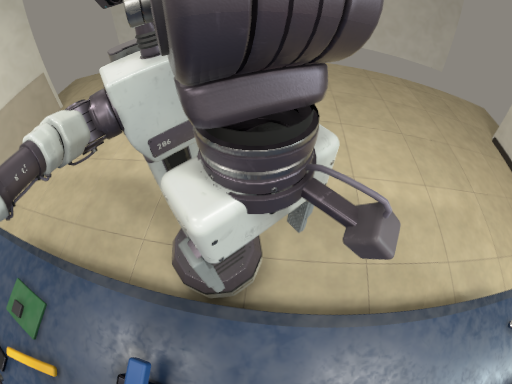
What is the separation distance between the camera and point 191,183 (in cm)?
11.7

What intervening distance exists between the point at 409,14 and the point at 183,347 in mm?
6695

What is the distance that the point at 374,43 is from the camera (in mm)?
4326

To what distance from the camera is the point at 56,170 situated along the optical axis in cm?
203.4

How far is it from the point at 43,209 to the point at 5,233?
156.3cm

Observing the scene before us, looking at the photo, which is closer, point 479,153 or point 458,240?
point 458,240

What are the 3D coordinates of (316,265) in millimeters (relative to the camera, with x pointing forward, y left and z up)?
(1419, -396, -481)

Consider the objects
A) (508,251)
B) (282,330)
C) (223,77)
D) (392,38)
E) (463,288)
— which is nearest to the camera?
(223,77)

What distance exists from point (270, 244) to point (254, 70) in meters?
1.505

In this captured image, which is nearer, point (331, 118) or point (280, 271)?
point (280, 271)

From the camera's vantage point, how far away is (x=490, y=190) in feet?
5.793

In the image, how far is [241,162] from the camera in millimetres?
94

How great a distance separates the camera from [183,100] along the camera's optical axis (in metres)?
0.080

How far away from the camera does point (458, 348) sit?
1.175 feet

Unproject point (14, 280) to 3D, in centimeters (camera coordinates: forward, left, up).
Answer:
(46.8, 90.3, -33.1)

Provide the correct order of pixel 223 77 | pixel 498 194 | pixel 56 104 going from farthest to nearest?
pixel 56 104 → pixel 498 194 → pixel 223 77

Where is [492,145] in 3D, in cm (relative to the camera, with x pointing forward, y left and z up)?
(233.8, -397.4, 78.1)

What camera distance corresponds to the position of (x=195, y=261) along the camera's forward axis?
151mm

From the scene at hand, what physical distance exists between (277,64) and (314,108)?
0.161 feet

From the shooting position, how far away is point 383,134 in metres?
2.276

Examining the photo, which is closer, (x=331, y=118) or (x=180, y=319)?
(x=180, y=319)

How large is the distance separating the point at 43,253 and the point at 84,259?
1.085m

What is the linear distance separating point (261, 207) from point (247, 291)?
135.4cm
